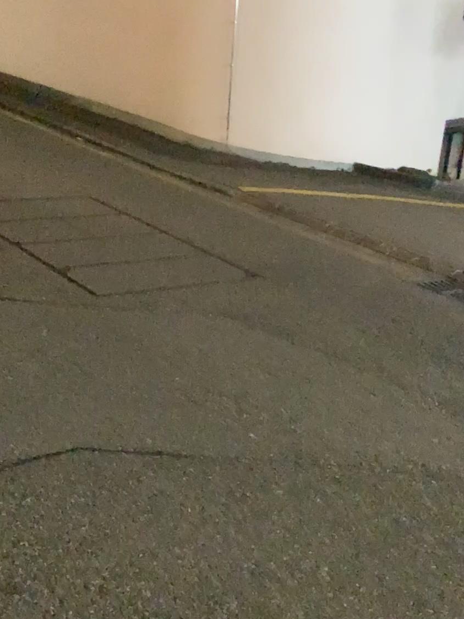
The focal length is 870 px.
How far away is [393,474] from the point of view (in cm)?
326

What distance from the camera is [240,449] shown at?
330cm

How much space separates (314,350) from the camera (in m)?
4.39

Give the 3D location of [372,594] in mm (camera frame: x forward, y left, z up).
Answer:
(2532, -416, -840)

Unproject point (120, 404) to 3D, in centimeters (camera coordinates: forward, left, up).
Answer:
(356, 46, -39)

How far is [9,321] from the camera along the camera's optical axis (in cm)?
429

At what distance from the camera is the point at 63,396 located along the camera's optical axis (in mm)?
3580

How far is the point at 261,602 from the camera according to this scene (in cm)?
244

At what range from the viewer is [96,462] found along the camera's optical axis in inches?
122

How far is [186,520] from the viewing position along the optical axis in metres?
2.80

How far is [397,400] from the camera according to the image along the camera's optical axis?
3930 mm

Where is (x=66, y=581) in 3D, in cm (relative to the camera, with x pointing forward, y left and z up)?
(243, 47, -77)
